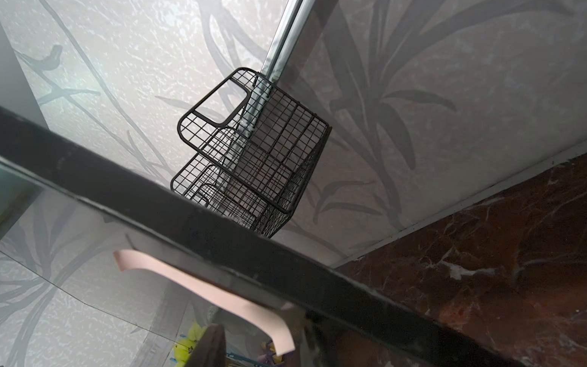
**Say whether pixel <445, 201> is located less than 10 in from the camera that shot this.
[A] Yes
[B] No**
[B]

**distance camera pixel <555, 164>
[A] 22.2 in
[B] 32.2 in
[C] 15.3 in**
[C]

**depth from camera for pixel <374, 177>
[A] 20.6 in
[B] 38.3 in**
[A]

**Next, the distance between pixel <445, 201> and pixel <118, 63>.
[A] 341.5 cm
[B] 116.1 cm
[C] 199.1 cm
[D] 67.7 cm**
[D]

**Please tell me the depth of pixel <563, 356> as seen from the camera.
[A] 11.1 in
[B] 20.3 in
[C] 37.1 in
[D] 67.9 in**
[A]

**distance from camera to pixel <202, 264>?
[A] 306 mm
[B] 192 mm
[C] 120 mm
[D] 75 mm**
[D]

